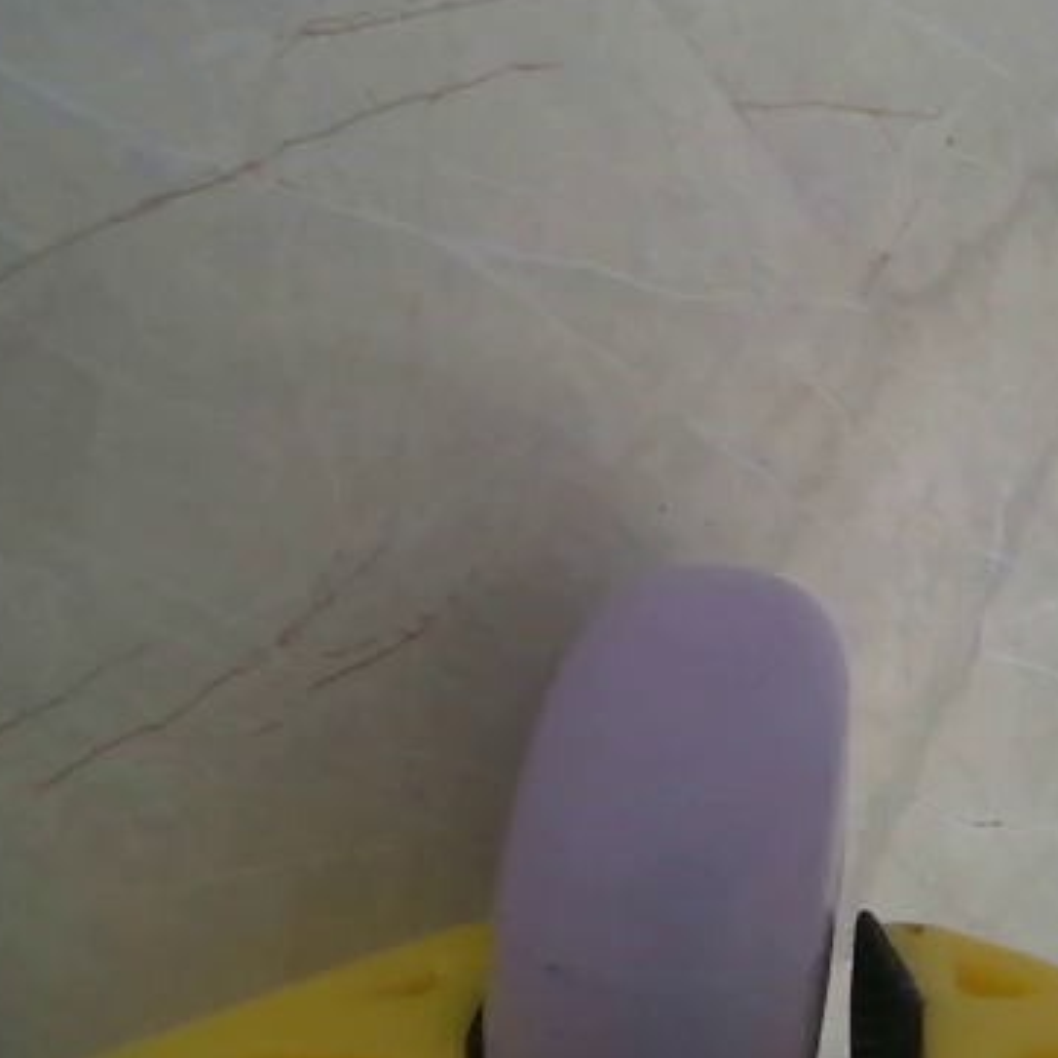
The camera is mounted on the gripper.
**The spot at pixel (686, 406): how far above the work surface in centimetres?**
approx. 0.0 centimetres

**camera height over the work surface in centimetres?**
approx. 8.7 centimetres

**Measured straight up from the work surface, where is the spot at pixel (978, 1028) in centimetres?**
approx. 4.6 centimetres

